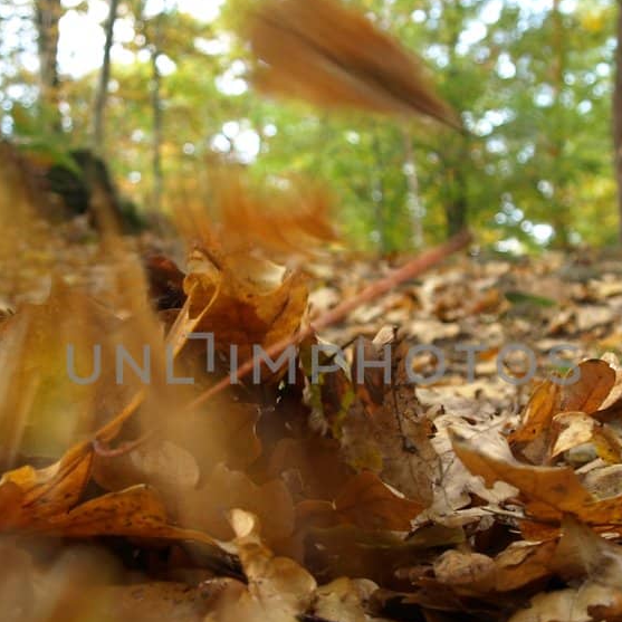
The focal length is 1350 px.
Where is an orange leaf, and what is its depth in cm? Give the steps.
Position in the image: (336, 57)
Opposite edges: (247, 16), (461, 120)
Apparent size = sqrt((461 - 247)**2 + (120 - 16)**2) = 238 px
Real size ~ 8.3 cm
Distance = focal length * real size / apparent size = 1350 * 8.3 / 238 = 47.1 cm
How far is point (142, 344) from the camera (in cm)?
39.8
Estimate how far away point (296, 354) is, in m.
0.424
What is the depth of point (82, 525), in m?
0.357
